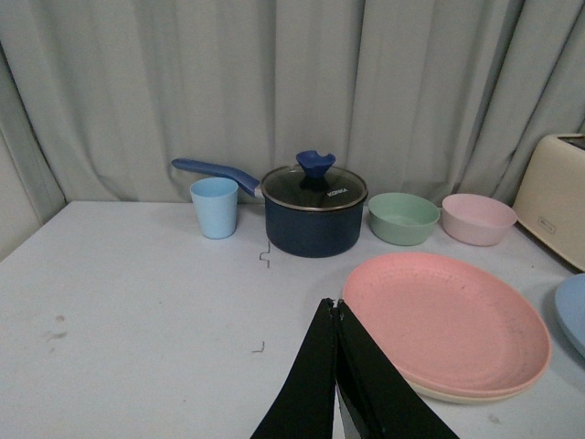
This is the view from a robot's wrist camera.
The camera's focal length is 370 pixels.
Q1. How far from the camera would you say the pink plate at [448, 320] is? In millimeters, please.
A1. 442 millimeters.

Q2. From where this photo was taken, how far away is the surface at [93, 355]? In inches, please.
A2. 15.8 inches.

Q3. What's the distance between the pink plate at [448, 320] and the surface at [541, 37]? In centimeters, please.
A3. 43.6 centimeters.

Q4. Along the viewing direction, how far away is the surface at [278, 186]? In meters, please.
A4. 0.563 meters.

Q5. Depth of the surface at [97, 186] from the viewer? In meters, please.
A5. 0.677 meters.

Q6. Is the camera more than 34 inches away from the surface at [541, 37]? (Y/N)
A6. N.

